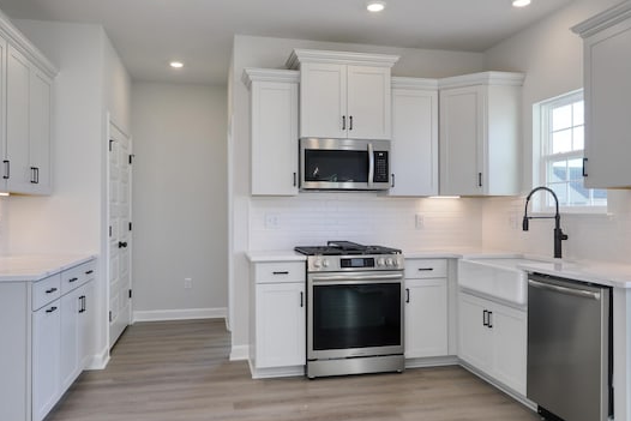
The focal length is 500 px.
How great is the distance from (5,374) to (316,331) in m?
1.98

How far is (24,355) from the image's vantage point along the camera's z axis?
8.83ft

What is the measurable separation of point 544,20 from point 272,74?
2183 mm

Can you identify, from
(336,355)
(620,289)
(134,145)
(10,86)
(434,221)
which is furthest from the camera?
(134,145)

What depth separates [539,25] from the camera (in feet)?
13.1

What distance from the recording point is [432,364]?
4070mm

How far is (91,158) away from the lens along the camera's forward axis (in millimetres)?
4015

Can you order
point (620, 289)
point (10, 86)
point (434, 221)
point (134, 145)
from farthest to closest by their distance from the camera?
point (134, 145), point (434, 221), point (10, 86), point (620, 289)

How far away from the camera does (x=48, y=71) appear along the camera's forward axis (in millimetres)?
3789

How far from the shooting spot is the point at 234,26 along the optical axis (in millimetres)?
4119

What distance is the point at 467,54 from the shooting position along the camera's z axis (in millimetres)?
4803

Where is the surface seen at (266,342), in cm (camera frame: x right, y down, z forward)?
(-36, 98, 373)

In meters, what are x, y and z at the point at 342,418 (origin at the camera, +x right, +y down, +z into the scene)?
(0.17, 1.27, 3.08)

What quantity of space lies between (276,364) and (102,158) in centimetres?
216

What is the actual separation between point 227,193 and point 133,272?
1.39 metres

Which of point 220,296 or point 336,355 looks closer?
point 336,355

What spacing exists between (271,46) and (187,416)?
3.00 meters

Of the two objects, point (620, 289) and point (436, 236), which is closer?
point (620, 289)

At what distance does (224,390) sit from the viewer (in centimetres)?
356

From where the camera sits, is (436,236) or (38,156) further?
(436,236)

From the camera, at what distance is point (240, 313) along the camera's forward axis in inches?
168

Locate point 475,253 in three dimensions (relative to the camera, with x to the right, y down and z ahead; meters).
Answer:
(1.28, 0.35, 4.00)

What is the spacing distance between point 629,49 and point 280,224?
276 centimetres
